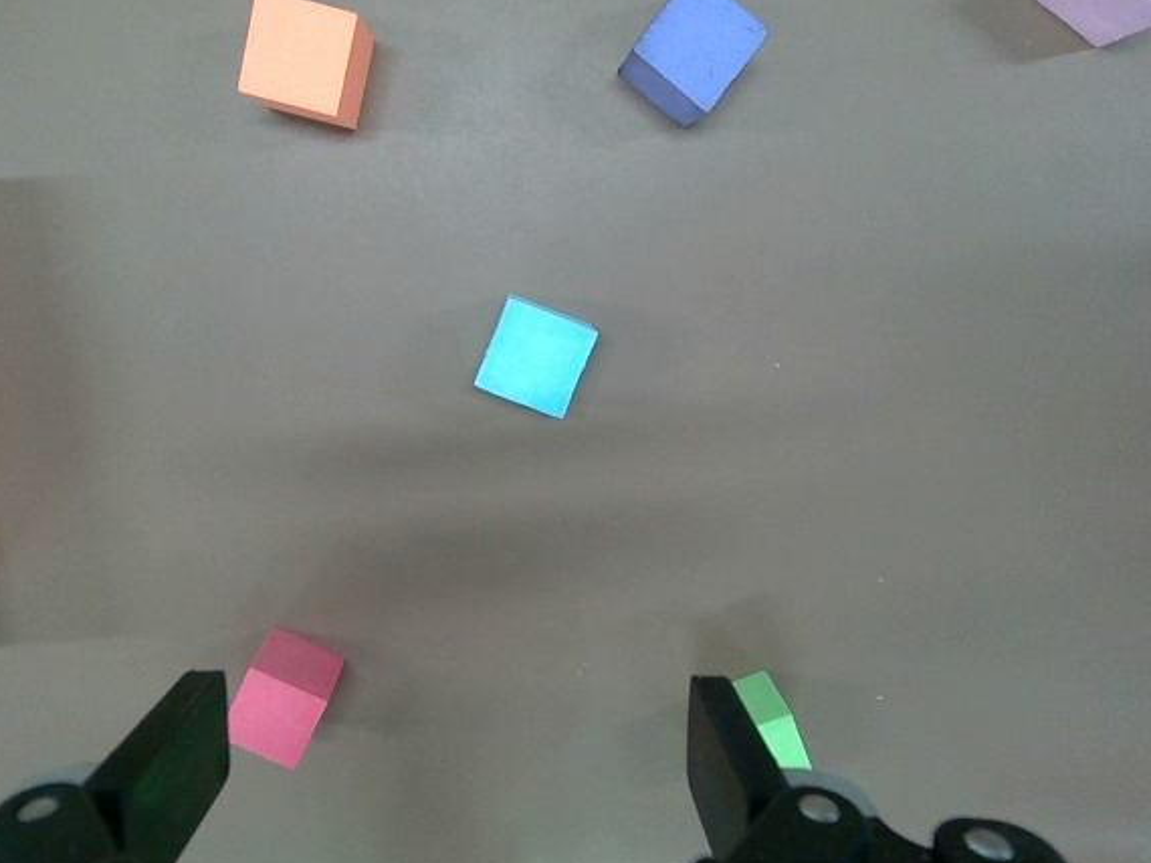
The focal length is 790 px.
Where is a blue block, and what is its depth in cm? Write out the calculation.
Position in the image: (538, 352)
Opposite edges: (518, 402), (554, 312)
Size in pixels = sqrt((554 - 518)^2 + (402 - 312)^2) = 97 px
True size: about 6.1 cm
Distance = focal length * true size / size in pixels = 790 * 6.1 / 97 = 49.7 cm
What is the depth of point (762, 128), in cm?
52.4
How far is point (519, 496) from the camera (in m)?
0.57
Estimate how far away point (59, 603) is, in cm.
58.1
